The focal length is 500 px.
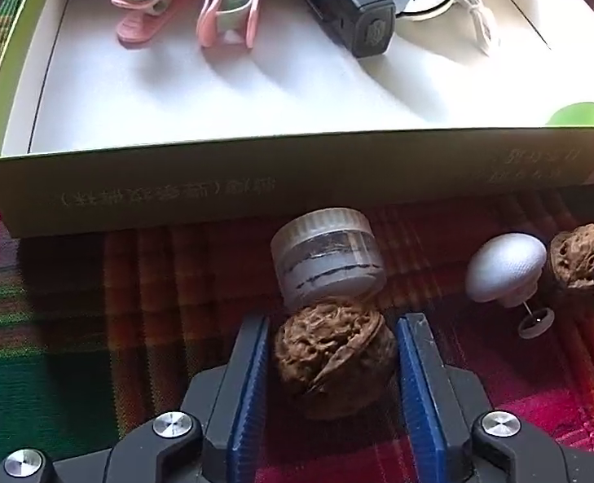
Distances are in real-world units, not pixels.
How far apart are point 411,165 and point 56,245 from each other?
0.107 meters

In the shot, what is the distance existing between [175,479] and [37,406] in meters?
0.063

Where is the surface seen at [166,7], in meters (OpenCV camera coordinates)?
(-0.057, -0.098, 0.192)

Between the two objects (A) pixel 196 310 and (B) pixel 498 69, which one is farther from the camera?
(B) pixel 498 69

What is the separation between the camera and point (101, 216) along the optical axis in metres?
0.134

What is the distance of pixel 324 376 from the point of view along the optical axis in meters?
0.106

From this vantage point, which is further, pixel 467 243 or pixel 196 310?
pixel 467 243

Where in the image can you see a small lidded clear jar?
[328, 263]

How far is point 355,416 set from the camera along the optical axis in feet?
0.409

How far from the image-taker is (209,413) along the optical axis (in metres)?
0.086

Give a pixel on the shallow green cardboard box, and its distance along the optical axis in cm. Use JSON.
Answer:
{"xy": [251, 177], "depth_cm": 13.2}

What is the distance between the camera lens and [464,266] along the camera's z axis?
0.151m

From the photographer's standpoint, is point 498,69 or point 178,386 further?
point 498,69

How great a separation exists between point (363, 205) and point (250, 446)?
3.51 inches

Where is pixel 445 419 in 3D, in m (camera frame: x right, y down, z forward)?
(0.025, 0.031, 0.081)

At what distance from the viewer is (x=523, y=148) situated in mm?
144

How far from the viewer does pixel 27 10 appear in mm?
145

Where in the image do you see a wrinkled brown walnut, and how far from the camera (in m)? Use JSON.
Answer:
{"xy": [332, 369], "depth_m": 0.106}

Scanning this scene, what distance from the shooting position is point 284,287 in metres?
0.125

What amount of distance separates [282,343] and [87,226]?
68 mm
